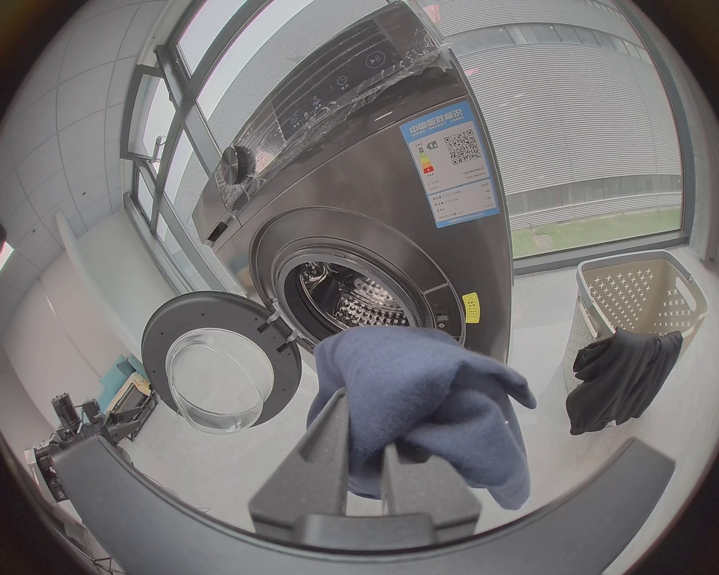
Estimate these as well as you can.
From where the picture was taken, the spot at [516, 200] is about 71 cm away.
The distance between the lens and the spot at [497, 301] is 22 cm.
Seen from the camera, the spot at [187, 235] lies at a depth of 197 cm.
